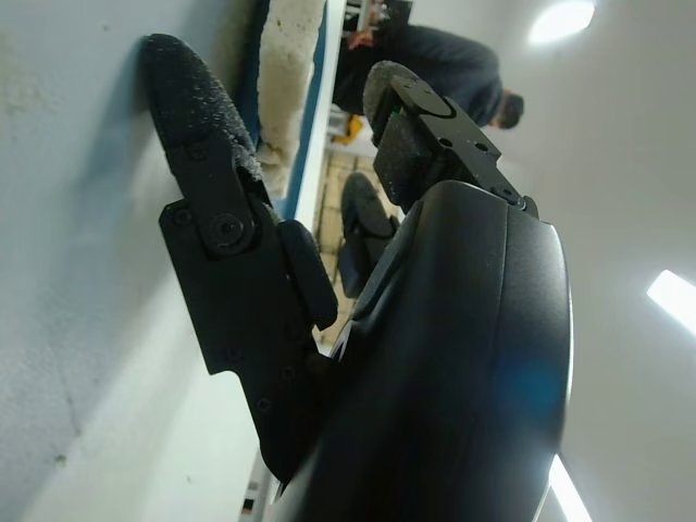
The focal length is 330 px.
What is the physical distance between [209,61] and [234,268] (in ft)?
0.333

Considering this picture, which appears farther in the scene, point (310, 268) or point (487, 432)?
point (310, 268)

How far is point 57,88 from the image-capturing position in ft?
0.216

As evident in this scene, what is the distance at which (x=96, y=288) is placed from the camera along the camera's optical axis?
9.1 cm

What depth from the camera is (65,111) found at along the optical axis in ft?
0.228

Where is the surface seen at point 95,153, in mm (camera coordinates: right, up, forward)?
(-60, 25, 81)

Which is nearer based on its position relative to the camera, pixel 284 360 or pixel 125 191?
pixel 284 360

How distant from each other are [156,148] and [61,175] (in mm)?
38

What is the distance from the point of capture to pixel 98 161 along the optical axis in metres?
0.082

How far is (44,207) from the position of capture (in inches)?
2.71

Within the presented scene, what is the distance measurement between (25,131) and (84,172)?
1.8 cm

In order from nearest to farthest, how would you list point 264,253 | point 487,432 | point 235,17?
point 487,432 → point 264,253 → point 235,17

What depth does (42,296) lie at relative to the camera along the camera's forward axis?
7.3cm

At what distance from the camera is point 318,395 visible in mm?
68

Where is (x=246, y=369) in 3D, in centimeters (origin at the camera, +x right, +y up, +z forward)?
(-1.9, -2.4, 6.8)

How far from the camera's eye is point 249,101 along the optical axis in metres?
0.161
